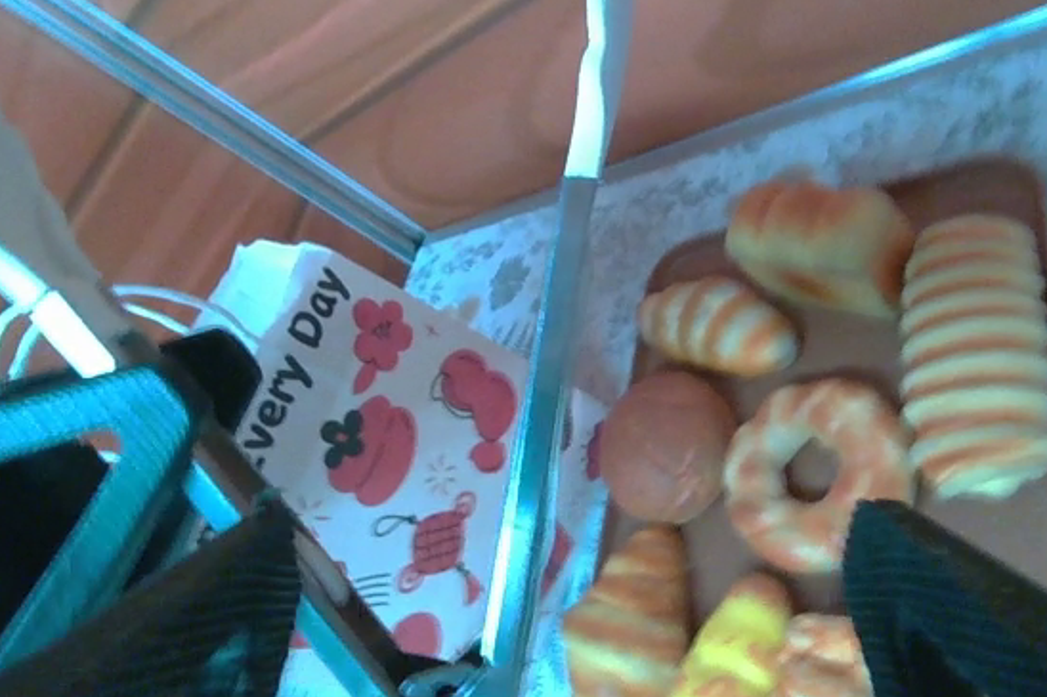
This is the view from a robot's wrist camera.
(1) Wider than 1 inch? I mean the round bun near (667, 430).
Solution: yes
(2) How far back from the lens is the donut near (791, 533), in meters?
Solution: 0.377 meters
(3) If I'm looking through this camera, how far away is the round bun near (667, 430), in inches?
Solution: 17.4 inches
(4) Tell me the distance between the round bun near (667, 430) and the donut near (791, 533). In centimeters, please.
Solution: 9.4 centimeters
